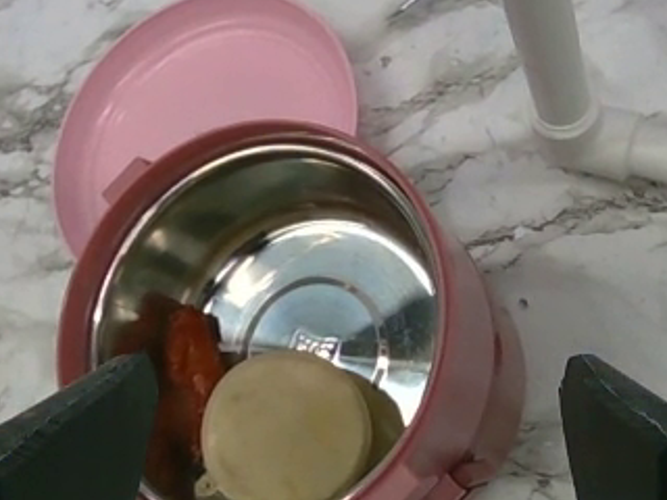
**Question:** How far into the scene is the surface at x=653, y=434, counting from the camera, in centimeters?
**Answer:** 9.7 centimeters

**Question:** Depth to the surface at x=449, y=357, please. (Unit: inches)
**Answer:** 9.8 inches

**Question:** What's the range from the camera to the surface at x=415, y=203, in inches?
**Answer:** 10.3 inches

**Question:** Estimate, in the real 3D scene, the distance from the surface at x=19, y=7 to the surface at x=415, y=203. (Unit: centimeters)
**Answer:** 46.0 centimeters

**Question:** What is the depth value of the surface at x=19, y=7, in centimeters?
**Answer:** 61.0 centimeters

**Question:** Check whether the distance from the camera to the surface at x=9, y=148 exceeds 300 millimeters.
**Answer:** yes

